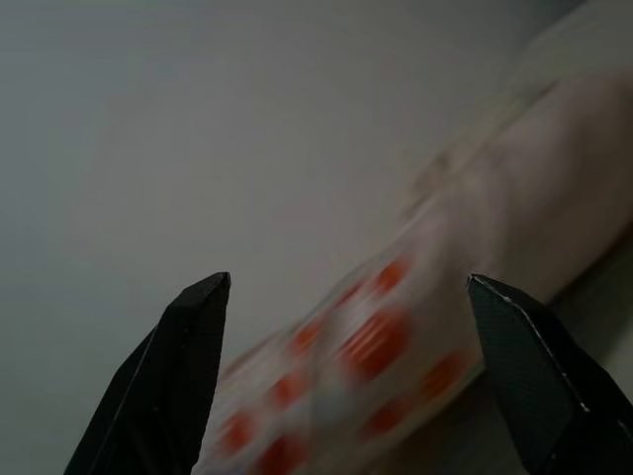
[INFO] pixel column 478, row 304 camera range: 109 mm
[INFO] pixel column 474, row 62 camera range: 859 mm
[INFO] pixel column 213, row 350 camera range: 94 mm
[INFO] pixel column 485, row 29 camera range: 883 mm
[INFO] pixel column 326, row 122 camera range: 841 mm
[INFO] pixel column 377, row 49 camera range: 886 mm
